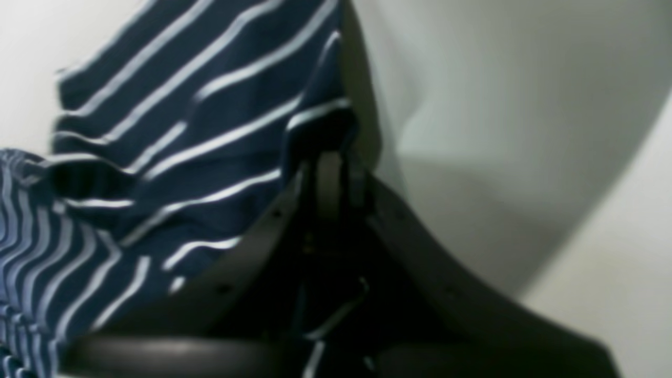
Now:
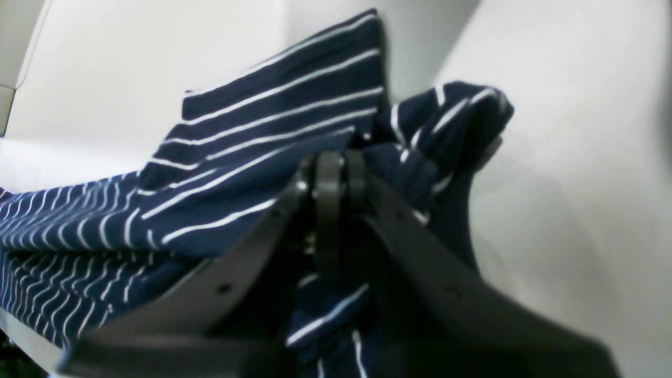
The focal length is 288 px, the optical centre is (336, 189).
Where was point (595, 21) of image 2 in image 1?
out of view
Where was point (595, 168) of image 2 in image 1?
out of view
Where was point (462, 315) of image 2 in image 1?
on the gripper
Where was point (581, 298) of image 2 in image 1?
out of view
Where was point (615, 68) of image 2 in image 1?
out of view
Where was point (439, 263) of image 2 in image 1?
on the gripper
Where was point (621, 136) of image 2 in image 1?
out of view
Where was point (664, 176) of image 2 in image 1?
out of view
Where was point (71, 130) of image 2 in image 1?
out of view
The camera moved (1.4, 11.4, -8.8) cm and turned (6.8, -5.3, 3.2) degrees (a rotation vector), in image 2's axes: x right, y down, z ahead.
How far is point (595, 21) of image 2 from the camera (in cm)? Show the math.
Same point in image 1: out of view, so can't triangulate
Depth ≈ 14.9 cm
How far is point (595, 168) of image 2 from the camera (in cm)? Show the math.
Same point in image 1: out of view, so can't triangulate
Depth ≈ 13.9 cm
